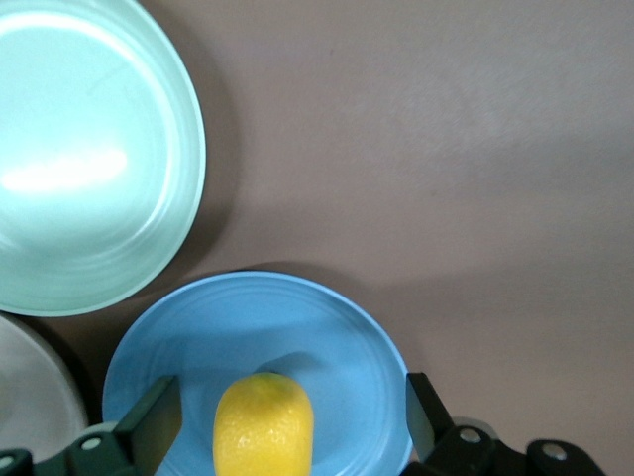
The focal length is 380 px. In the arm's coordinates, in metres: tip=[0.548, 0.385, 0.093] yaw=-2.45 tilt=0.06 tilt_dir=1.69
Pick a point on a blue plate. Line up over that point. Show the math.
Blue plate: at (338, 337)
Going straight down, the gripper lands at: (304, 317)
Gap right in the picture ≈ 0.020 m
Gap up in the picture ≈ -0.013 m
Picture right, in the arm's axes = (cos(yaw), sin(yaw)) = (cos(-2.45), sin(-2.45)) = (-0.770, -0.638)
Picture up, in the arm's axes = (-sin(yaw), cos(yaw)) = (0.638, -0.770)
Move = gap right * picture right + gap up * picture up = 0.020 * (-0.770, -0.638) + (-0.013) * (0.638, -0.770) = (-0.024, -0.003) m
Target = tip + move = (0.548, 0.385) + (-0.024, -0.003) = (0.524, 0.382) m
Distance to move = sqrt((-0.024)^2 + (-0.003)^2) = 0.024 m
Already lined up (within 0.02 m)? 0.024 >= 0.02, so no
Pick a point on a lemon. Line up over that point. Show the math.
Lemon: at (264, 423)
Going straight down, the gripper lands at: (304, 317)
Gap right in the picture ≈ -0.019 m
Gap up in the picture ≈ -0.044 m
Picture right, in the arm's axes = (cos(yaw), sin(yaw)) = (cos(-2.45), sin(-2.45)) = (-0.770, -0.638)
Picture up, in the arm's axes = (-sin(yaw), cos(yaw)) = (0.638, -0.770)
Move = gap right * picture right + gap up * picture up = -0.019 * (-0.770, -0.638) + (-0.044) * (0.638, -0.770) = (-0.013, 0.046) m
Target = tip + move = (0.548, 0.385) + (-0.013, 0.046) = (0.535, 0.431) m
Distance to move = sqrt((-0.013)^2 + 0.046^2) = 0.048 m
Already lined up (within 0.02 m)? 0.048 >= 0.02, so no
